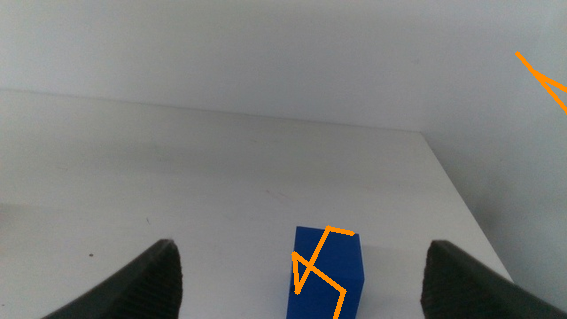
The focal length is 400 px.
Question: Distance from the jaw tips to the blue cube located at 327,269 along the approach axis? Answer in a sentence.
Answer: The gripper's remaining advance to be level with the blue cube located at 327,269 is 12.6 cm.

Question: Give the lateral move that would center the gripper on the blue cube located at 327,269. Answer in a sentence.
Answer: Relative to the jaws, the side-to-side position of the blue cube located at 327,269 is 2.4 cm to the right.

